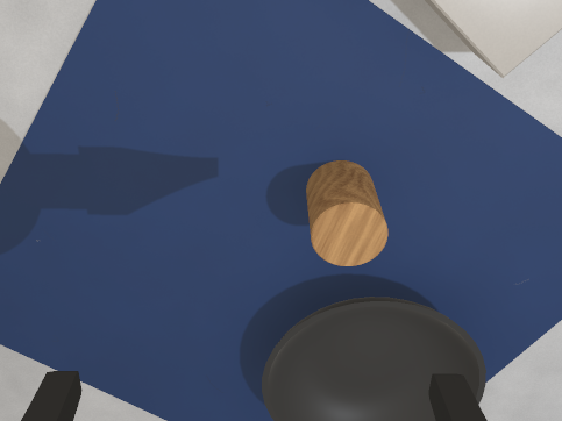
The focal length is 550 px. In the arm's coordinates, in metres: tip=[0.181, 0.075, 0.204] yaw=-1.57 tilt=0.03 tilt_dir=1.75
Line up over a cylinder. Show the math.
Cylinder: pixel (344, 214)
Going straight down, the gripper lands at: (264, 145)
Error right in the image ≈ 0.032 m
Error up in the image ≈ -0.011 m
Image right, in the arm's axes = (cos(yaw), sin(yaw)) = (cos(-1.57), sin(-1.57)) = (0.001, -1.000)
Image up, in the arm's axes = (-sin(yaw), cos(yaw)) = (1.000, 0.001)
Move = error right · image right + error up · image up = 0.032 · (0.001, -1.000) + (-0.011) · (1.000, 0.001) = (-0.011, -0.032) m
Goal = tip + move = (0.181, 0.075) + (-0.011, -0.032) = (0.170, 0.043) m
Distance to move = √((-0.011)² + (-0.032)²) = 0.034 m
Already lined up (within 0.02 m)? 0.034 ≥ 0.02, so no
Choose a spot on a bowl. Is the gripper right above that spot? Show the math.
Bowl: pixel (367, 363)
Going straight down, the gripper lands at: (264, 145)
Error right in the image ≈ 0.056 m
Error up in the image ≈ -0.123 m
Image right, in the arm's axes = (cos(yaw), sin(yaw)) = (cos(-1.57), sin(-1.57)) = (0.001, -1.000)
Image up, in the arm's axes = (-sin(yaw), cos(yaw)) = (1.000, 0.001)
Move = error right · image right + error up · image up = 0.056 · (0.001, -1.000) + (-0.123) · (1.000, 0.001) = (-0.123, -0.056) m
Goal = tip + move = (0.181, 0.075) + (-0.123, -0.056) = (0.058, 0.019) m
Distance to move = √((-0.123)² + (-0.056)²) = 0.135 m
Lined up (within 0.02 m)? 0.135 ≥ 0.02, so no
